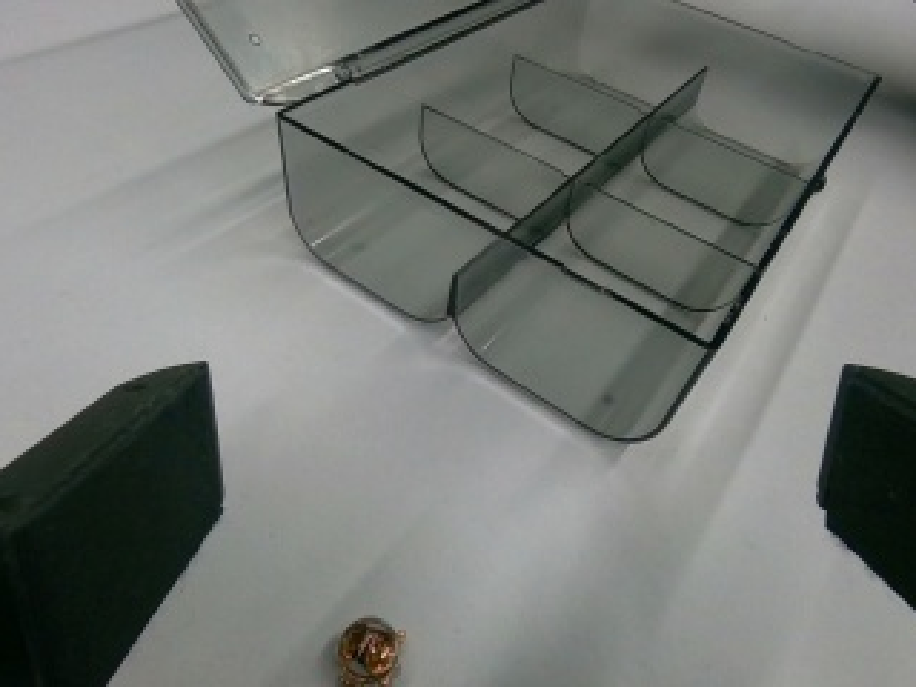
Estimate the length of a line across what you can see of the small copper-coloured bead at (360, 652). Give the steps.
Physical size ~ 1.2 cm
Edge pixels: (336, 652), (399, 652)
Apparent size = 399 - 336 = 63 px
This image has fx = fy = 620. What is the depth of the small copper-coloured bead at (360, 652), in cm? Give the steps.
Depth = focal length * physical size / apparent size = 620 * 1.2 / 63 = 11.8 cm
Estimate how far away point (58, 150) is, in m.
0.21
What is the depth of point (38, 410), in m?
0.15
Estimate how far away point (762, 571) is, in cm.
14.5
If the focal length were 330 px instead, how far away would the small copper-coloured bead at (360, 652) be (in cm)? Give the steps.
Depth = focal length * physical size / apparent size = 330 * 1.2 / 63 = 6.3 cm
